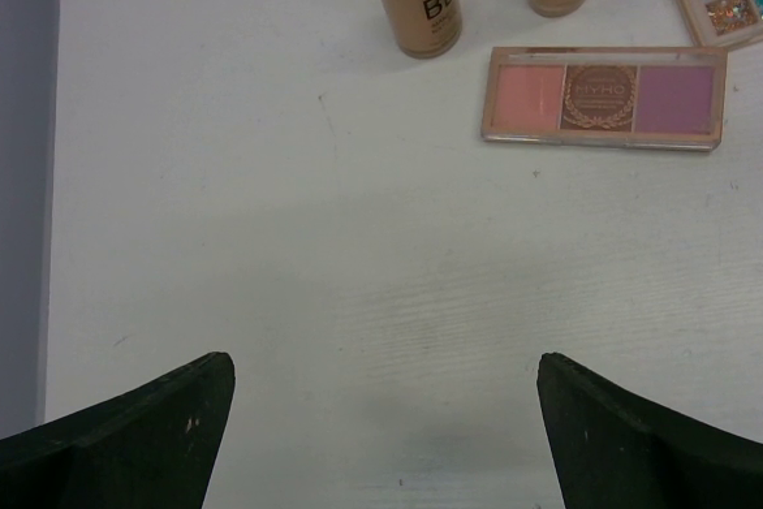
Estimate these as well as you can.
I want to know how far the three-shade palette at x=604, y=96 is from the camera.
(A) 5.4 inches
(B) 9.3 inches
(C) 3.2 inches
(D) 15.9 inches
(B)
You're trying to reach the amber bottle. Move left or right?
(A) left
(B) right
(B)
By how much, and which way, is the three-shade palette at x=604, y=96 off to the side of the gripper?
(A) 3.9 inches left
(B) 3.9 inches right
(B)
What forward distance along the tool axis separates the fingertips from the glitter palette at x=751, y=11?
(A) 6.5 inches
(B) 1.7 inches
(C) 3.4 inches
(A)
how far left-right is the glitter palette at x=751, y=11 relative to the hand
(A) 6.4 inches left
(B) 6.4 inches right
(B)
